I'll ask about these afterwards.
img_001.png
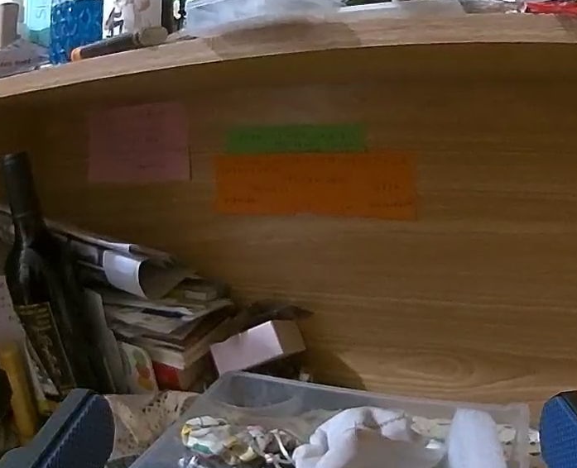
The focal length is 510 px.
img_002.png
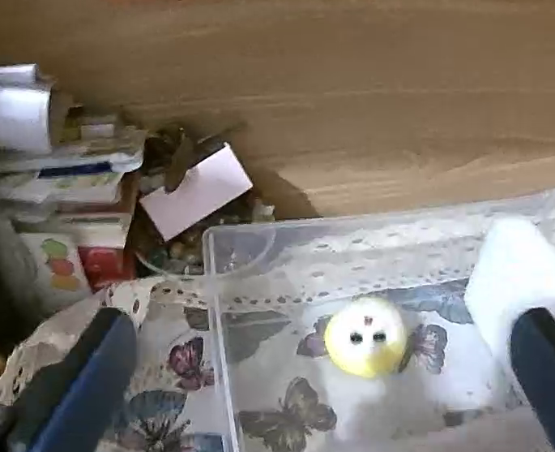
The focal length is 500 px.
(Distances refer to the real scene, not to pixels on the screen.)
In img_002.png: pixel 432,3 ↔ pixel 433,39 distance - 31 mm.
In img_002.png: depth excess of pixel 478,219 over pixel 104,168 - 52 mm.
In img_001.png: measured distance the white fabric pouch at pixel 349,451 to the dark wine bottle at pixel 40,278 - 296 mm.
